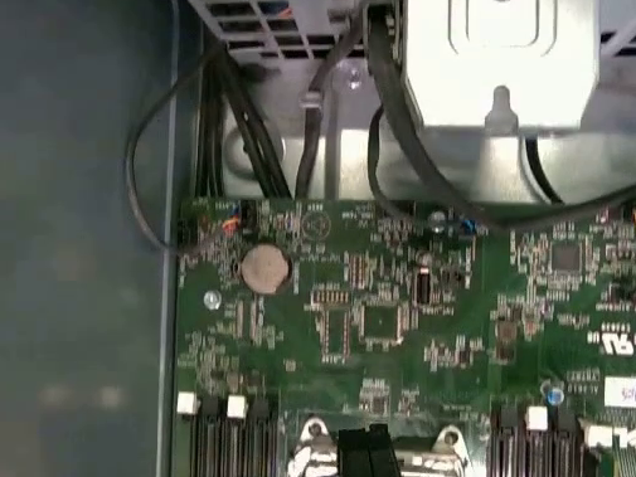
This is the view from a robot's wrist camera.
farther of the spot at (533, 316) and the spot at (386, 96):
the spot at (533, 316)
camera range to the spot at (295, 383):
210mm
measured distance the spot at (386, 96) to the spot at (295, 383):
126mm
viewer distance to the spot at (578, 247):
197mm
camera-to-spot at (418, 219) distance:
206mm
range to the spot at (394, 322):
206mm
